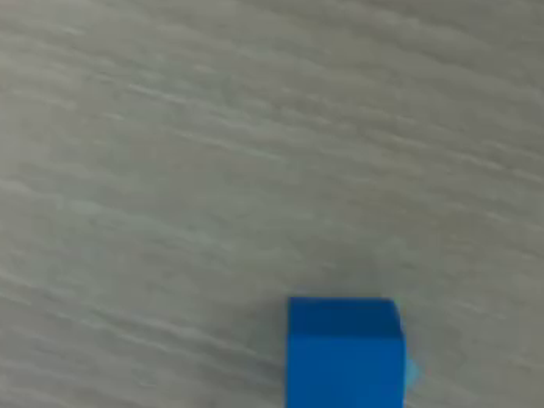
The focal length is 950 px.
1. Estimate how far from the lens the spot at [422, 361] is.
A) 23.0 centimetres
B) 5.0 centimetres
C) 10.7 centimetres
A) 23.0 centimetres
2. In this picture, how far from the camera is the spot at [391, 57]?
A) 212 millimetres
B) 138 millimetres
A) 212 millimetres
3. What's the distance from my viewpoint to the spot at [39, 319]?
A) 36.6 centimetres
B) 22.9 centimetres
B) 22.9 centimetres
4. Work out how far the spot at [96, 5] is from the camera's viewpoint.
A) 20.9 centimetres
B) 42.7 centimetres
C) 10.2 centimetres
A) 20.9 centimetres
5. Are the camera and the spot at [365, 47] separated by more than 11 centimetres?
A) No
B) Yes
B) Yes
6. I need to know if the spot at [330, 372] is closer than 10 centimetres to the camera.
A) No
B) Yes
A) No
